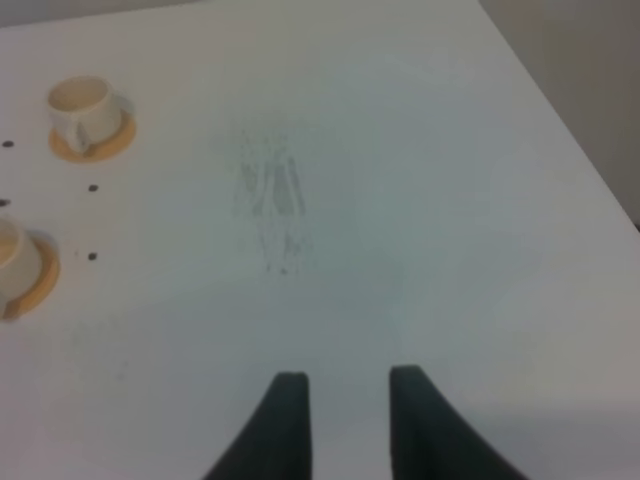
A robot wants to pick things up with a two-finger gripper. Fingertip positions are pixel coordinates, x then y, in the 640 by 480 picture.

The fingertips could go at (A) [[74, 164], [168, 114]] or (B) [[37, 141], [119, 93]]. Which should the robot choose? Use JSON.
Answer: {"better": "B", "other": "slips"}

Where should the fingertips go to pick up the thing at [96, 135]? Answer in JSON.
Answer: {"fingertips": [[41, 135], [134, 106]]}

